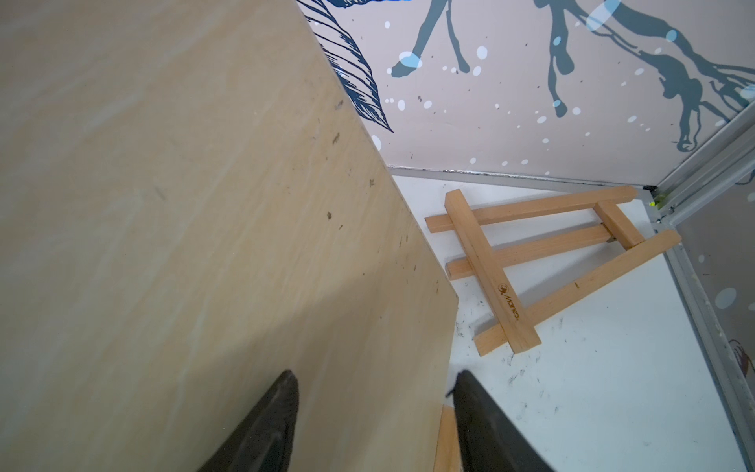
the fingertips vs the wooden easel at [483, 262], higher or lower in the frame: lower
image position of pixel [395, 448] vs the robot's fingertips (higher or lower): lower
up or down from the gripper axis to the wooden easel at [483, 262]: down
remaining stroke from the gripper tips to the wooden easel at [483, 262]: 7.6in
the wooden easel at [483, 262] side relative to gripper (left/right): right
